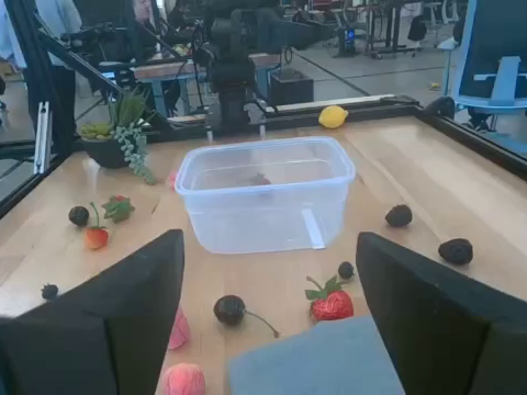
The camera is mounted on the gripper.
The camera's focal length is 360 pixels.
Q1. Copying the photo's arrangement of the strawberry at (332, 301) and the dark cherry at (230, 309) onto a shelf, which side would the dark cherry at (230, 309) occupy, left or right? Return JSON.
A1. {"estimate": "left"}

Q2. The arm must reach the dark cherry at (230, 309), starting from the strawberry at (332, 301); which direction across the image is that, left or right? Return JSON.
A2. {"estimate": "left"}

